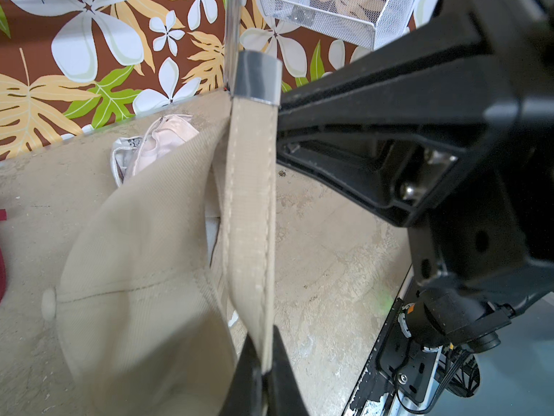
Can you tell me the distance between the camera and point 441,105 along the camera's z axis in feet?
0.218

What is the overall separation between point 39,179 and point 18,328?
0.272 m

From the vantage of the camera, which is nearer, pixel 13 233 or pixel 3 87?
pixel 13 233

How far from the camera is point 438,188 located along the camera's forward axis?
0.085 meters

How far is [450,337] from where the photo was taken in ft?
1.070

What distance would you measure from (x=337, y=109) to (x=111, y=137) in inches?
25.25

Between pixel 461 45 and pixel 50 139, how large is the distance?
737mm

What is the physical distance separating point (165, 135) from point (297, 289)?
39.5 centimetres

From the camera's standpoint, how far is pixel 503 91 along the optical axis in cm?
6.2

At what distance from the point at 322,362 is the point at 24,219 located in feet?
1.770

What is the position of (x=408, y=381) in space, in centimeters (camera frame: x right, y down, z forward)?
(19.1, 23.6, 36.9)

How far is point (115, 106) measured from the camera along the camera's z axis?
1.965 feet

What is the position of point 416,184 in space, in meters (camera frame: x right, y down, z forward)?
(0.053, -0.008, 0.095)

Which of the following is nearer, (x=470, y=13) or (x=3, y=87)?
(x=470, y=13)

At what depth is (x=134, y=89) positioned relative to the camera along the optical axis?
0.609m

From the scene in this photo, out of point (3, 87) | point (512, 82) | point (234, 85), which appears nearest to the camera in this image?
point (512, 82)

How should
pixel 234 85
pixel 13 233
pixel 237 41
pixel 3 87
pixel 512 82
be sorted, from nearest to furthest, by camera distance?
pixel 512 82, pixel 234 85, pixel 13 233, pixel 3 87, pixel 237 41

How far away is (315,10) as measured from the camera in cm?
43.5

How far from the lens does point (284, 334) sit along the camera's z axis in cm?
37.9

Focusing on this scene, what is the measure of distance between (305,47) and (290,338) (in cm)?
63.3

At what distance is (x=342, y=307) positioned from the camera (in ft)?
1.396

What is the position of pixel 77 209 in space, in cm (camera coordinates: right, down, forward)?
(-36.7, 0.3, 42.7)

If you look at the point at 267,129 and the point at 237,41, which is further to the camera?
the point at 237,41
